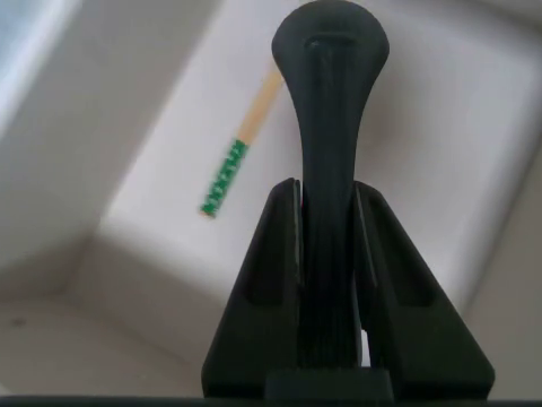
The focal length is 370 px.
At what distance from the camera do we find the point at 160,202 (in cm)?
34.3

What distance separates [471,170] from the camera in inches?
12.05

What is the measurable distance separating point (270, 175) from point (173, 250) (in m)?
0.109

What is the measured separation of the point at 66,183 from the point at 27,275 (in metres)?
0.076

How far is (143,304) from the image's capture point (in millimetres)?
332

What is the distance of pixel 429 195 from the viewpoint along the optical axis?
31.5 cm

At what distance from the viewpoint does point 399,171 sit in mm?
318

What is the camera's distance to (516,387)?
7.93 inches

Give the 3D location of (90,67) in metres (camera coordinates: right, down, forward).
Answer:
(-0.121, -0.092, 0.258)

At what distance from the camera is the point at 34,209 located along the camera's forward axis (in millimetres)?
270

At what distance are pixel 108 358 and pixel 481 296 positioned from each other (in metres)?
0.287

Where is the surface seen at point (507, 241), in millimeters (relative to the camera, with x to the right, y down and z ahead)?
(188, 30, 281)

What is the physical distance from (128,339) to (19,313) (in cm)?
7.9

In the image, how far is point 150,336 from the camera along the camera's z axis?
328mm
